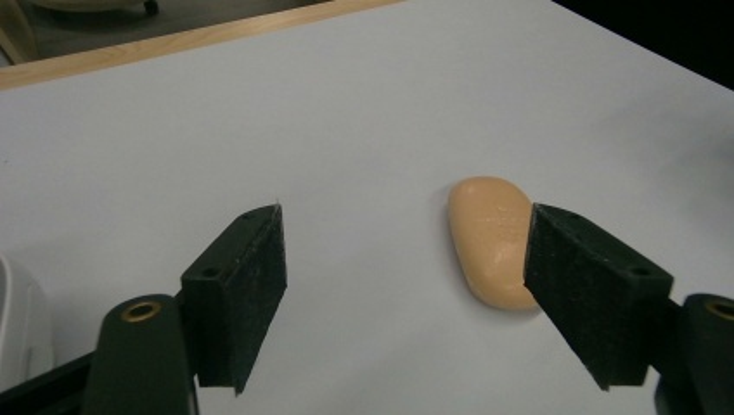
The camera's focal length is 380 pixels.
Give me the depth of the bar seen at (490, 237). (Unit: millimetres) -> 214
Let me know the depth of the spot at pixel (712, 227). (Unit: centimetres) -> 26.6
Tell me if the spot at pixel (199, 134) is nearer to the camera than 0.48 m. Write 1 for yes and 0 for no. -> 1
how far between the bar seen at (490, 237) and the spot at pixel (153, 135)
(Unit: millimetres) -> 250
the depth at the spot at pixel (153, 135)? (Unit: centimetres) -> 27.9
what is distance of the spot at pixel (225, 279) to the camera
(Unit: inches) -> 2.7
